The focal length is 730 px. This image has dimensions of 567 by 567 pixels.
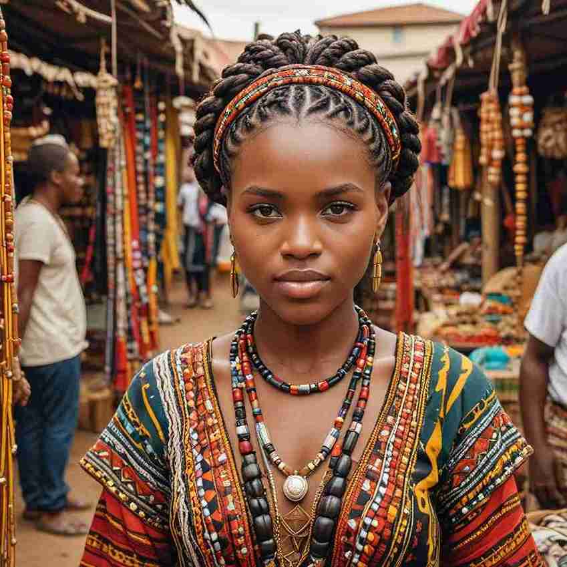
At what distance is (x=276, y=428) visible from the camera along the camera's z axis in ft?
4.85

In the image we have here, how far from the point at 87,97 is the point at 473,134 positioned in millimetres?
3887

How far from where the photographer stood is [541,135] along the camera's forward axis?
5.70 metres

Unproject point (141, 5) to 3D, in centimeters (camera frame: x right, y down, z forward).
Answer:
(-78, -152, 399)

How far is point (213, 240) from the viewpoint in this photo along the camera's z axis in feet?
36.4

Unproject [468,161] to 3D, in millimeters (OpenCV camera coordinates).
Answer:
(1852, -1224, 7293)

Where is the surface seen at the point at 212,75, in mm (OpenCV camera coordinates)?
(-690, -2012, 7031)

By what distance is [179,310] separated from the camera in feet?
35.4

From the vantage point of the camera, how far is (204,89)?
7.83m

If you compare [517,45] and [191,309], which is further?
[191,309]

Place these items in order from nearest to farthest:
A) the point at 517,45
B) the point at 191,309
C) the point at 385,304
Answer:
the point at 517,45 → the point at 385,304 → the point at 191,309

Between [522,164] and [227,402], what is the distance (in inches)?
144

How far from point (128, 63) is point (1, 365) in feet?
15.2

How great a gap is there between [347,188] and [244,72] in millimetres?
348

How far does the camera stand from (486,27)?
4.36m

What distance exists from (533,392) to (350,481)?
148 centimetres

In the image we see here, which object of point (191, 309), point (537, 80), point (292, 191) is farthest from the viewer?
point (191, 309)

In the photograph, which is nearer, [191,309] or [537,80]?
[537,80]

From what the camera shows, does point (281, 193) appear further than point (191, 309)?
No

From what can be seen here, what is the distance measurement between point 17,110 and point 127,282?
1.51 meters

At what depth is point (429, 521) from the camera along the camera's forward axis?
1.40 meters

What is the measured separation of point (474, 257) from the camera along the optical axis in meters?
8.48

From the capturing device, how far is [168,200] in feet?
22.7
